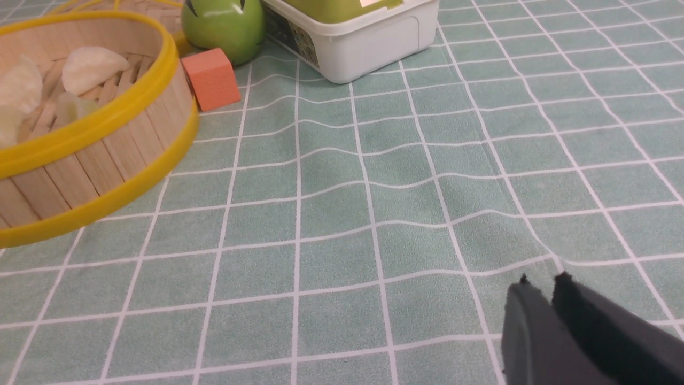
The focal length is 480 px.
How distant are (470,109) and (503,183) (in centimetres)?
8.9

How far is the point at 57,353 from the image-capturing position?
0.257m

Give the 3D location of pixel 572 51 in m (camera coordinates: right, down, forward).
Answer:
(0.195, -0.133, 0.431)

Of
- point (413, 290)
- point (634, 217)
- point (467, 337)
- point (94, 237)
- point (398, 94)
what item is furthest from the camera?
point (398, 94)

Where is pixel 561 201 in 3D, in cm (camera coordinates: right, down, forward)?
(13.0, 0.0, 30.1)

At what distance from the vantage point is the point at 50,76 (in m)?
0.426

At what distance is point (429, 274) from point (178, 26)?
1.232 feet

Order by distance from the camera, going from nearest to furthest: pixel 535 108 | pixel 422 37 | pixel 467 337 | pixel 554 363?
pixel 554 363, pixel 467 337, pixel 535 108, pixel 422 37

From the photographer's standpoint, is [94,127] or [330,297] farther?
[94,127]

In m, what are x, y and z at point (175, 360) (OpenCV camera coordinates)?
(-0.089, 0.081, 0.247)

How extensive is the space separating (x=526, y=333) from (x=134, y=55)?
1.443ft

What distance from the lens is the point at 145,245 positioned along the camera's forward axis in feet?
1.010

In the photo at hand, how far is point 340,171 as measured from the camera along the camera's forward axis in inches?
13.36

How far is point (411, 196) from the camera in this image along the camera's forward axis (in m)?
0.316

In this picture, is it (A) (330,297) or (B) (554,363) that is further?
(A) (330,297)

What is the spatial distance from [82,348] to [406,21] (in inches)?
13.32

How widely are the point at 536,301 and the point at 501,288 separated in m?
0.166

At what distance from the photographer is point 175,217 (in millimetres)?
324

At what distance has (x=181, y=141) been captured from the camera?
36.7 centimetres

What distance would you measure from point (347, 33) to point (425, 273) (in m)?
0.214

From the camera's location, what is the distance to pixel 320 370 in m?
0.235

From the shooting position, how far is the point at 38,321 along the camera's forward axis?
0.895 feet

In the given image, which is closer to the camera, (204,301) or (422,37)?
(204,301)
